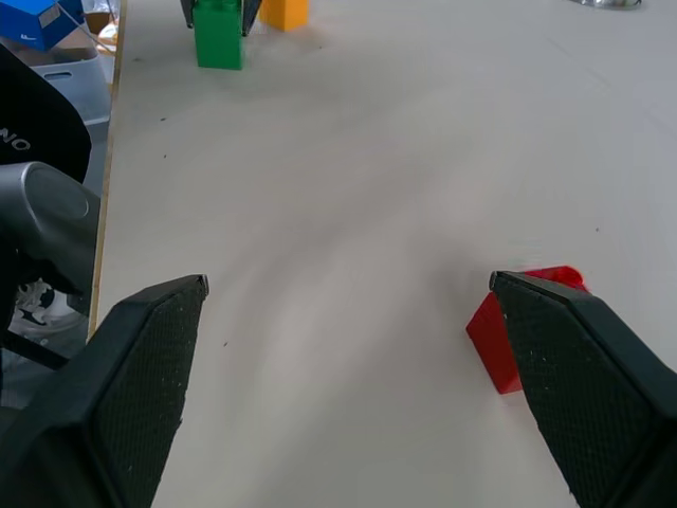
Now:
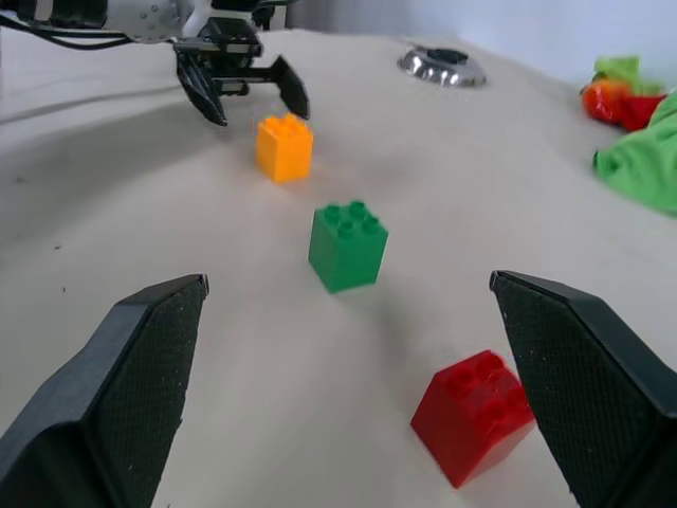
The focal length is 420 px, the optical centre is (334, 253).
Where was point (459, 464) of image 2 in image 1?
[508, 370]
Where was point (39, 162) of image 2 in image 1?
[153, 43]
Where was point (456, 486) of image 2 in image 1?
[501, 392]
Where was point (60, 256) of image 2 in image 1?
[163, 127]
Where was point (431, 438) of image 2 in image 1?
[483, 344]
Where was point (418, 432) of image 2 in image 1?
[471, 337]
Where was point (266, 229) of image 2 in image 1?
[354, 128]
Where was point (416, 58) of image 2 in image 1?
out of view
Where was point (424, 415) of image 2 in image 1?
[481, 320]
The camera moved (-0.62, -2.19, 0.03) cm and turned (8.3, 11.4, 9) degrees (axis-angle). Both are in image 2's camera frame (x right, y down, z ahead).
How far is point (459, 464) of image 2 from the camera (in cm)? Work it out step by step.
Same point in image 1: (508, 370)
Lens distortion: small
Without the rotation = (508, 370) rotated by (-8.3, -11.4, -9) degrees = (442, 406)
Parallax in y = 406 - 464 = -58 px
Pixels from centre = 406 - 253 = 153 px
Depth = (focal length · move down - pixels from centre · move ahead) / parallax = (420 · (-2.19) - 153 · 0.03) / (-58) = (-919.8 - 4.59) / (-58) = -924.39 / (-58) = 15.9 cm
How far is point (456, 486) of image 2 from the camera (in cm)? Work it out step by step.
Same point in image 1: (501, 392)
Lens distortion: small
Without the rotation = (501, 392) rotated by (-8.3, -11.4, -9) degrees = (440, 430)
Parallax in y = 430 - 486 = -56 px
Pixels from centre = 430 - 253 = 177 px
Depth = (focal length · move down - pixels from centre · move ahead) / parallax = (420 · (-2.19) - 177 · 0.03) / (-56) = (-919.8 - 5.31) / (-56) = -925.11 / (-56) = 16.5 cm
